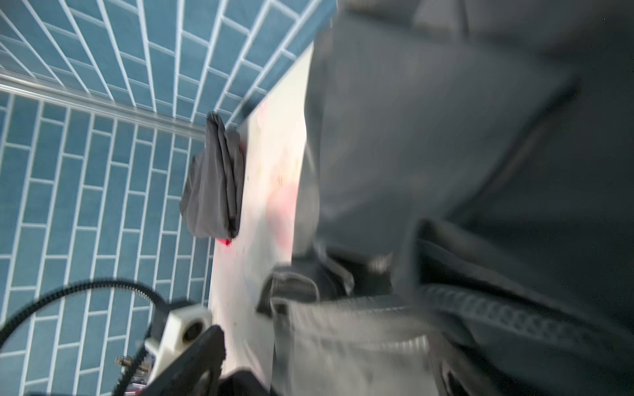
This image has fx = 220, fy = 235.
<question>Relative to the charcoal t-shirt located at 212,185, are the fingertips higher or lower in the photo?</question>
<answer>lower</answer>
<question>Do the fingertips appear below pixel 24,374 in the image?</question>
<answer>no</answer>
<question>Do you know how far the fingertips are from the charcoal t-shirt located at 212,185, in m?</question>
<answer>approx 0.418 m</answer>
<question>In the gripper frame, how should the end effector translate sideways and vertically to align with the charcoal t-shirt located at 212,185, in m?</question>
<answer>0.212 m left, then 0.077 m down</answer>
